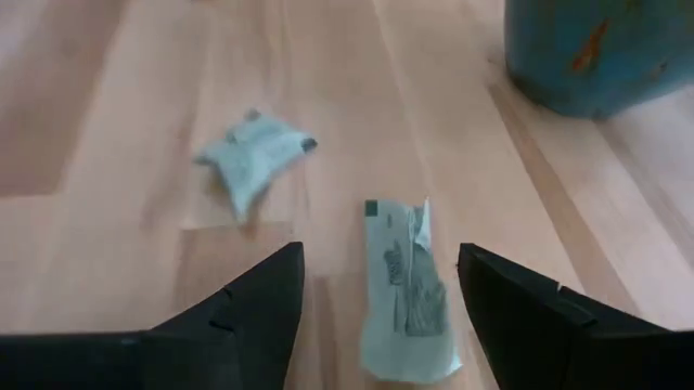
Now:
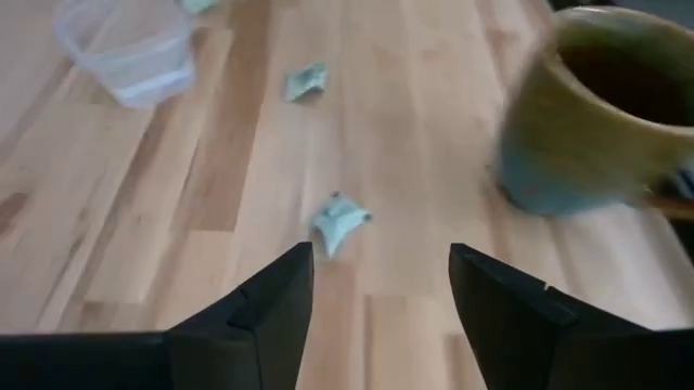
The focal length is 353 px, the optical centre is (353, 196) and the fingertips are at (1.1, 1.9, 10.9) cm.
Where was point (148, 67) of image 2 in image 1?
out of view
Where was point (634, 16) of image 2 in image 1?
out of view
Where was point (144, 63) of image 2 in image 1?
out of view
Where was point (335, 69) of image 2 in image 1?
out of view
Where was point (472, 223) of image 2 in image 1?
[484, 137]
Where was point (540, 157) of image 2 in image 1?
out of view
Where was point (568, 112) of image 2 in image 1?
out of view
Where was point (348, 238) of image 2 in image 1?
[279, 177]
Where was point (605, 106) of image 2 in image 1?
out of view
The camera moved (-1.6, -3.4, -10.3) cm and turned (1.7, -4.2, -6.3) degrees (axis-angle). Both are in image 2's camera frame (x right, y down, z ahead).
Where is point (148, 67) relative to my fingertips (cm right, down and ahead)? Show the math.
Same point in image 1: out of view, so can't triangulate
Depth by eye ≈ 26.4 cm
Right of the camera ≈ -15.6 cm
Down from the camera ≈ -9.7 cm
Offset = (right, down, depth) - fingertips = (-15.6, -9.7, 26.4) - (1.1, 1.9, 10.9) = (-16.7, -11.6, 15.5) cm
If I closed now, would that point be between the fingertips? no
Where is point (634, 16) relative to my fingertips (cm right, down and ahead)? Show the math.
Same point in image 1: out of view, so can't triangulate
Depth by eye ≈ 20.5 cm
Right of the camera ≈ 16.5 cm
Down from the camera ≈ -10.6 cm
Offset = (right, down, depth) - fingertips = (16.5, -10.6, 20.5) - (1.1, 1.9, 10.9) = (15.4, -12.5, 9.6) cm
If I closed now, would that point be between the fingertips? no
